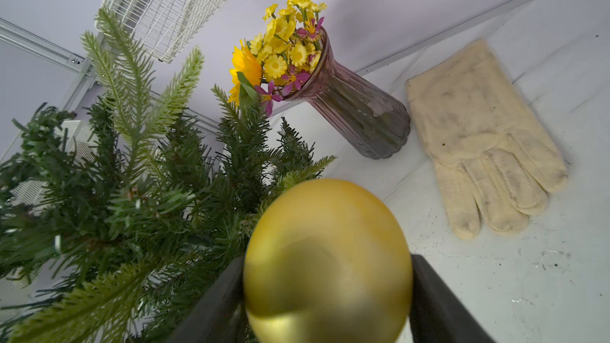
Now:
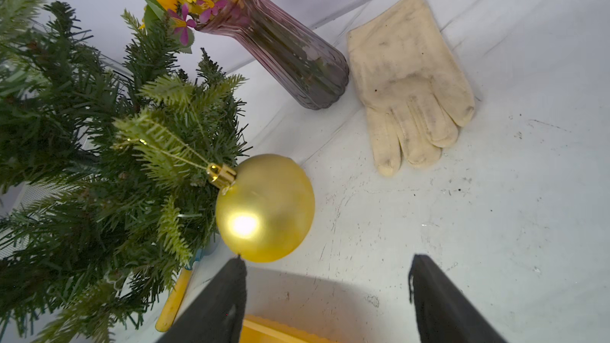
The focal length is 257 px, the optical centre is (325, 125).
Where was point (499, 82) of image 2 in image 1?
[592, 145]
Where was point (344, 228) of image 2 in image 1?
hidden
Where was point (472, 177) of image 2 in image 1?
[571, 252]
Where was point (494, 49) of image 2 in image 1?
[581, 108]
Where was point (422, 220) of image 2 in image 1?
[513, 295]
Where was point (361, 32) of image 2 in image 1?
[421, 81]
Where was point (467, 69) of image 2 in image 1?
[549, 128]
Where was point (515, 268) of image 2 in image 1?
out of view
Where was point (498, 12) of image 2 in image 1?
[581, 66]
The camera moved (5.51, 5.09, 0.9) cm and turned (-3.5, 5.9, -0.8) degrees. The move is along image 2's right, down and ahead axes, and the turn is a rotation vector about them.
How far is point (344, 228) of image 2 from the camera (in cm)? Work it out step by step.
Same point in image 1: hidden, so can't triangulate
Depth by eye ≈ 33.2 cm
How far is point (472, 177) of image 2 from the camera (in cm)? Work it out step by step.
Same point in image 1: (571, 252)
Lens distortion: small, but non-square pixels can throw off triangulation
Depth by eye ≈ 26.9 cm
